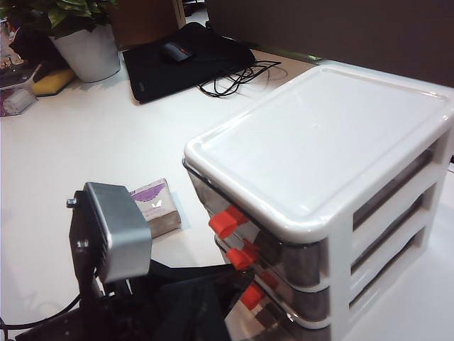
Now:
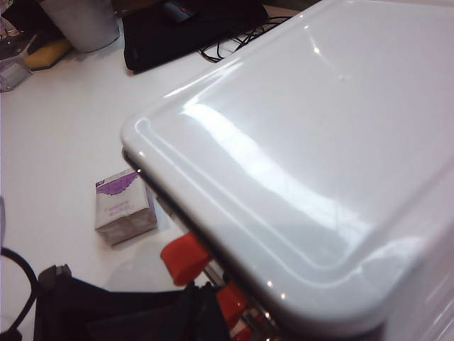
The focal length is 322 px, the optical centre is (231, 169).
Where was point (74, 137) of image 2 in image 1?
[93, 157]
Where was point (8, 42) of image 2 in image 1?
[14, 70]
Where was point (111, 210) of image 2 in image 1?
[146, 212]
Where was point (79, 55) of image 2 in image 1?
[82, 84]
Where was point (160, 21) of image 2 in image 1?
[161, 59]
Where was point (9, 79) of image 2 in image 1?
[18, 104]
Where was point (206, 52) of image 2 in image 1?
[204, 87]
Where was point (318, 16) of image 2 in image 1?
[309, 80]
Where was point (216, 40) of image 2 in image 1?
[211, 77]
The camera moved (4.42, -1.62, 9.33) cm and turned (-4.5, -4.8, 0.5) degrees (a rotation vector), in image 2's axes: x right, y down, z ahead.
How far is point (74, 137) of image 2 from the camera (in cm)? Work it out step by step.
Same point in image 1: (93, 157)
Lens distortion: small
Without the rotation = (93, 157) rotated by (4.5, 4.8, -0.5) degrees = (123, 133)
Shift in x = 123 − 74 = 49 px
Pixels from centre = 123 − 231 = -108 px
Depth = (focal length × move right − pixels from centre × move ahead) / shift = (322 × 4.42 − (-108) × 9.33) / 49 = (1423.24 − (-1007.64)) / 49 = 2430.88 / 49 = 49.6 cm
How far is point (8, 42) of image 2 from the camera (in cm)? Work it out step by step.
Same point in image 1: (14, 70)
Lens distortion: small
Without the rotation = (14, 70) rotated by (4.5, 4.8, -0.5) degrees = (45, 49)
Shift in x = 45 − 8 = 37 px
Pixels from centre = 45 − 231 = -186 px
Depth = (focal length × move right − pixels from centre × move ahead) / shift = (322 × 4.42 − (-186) × 9.33) / 37 = (1423.24 − (-1735.38)) / 37 = 3158.62 / 37 = 85.4 cm
